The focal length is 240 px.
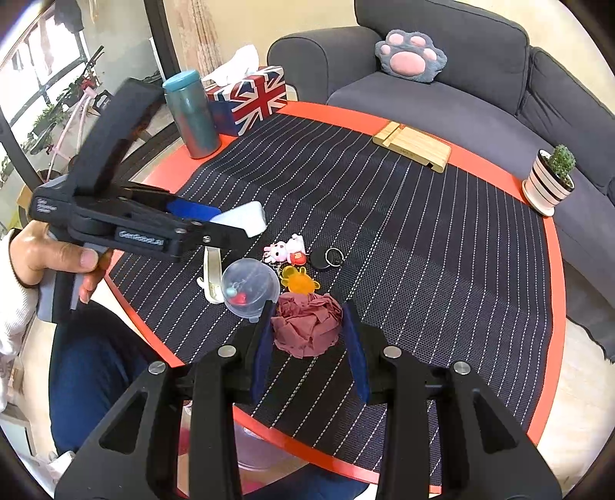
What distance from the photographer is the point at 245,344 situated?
0.086 meters

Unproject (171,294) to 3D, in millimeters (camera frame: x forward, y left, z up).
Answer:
(238, 157, -51)

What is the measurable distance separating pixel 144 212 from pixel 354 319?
0.456ft

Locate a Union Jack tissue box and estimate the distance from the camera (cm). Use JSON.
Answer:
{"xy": [250, 100], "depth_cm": 37.2}

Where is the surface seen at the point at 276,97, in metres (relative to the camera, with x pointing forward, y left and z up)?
(0.429, 0.065, 0.324)

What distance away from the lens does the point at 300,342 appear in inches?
4.16

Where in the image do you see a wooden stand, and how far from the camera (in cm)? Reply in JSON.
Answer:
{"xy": [413, 148], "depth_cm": 33.2}

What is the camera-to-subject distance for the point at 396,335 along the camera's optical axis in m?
0.204

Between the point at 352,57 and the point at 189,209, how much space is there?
758 mm

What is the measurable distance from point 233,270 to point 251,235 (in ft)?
0.167

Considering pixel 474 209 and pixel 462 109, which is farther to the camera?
pixel 462 109

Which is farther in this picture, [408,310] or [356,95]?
[356,95]

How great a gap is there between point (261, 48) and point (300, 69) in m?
0.617

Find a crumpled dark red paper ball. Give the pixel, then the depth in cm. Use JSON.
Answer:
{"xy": [308, 325], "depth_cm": 10.6}

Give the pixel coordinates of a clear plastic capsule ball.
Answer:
(250, 287)

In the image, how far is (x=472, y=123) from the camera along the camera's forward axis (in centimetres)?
49.7

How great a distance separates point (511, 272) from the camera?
0.222 metres

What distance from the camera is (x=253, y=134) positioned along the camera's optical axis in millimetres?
398

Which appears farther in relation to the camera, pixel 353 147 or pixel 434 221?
pixel 353 147

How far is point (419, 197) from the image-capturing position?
0.963ft

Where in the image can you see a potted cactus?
(552, 181)

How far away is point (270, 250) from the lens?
248 mm

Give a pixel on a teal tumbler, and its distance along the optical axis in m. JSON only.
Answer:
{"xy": [190, 115], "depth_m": 0.307}
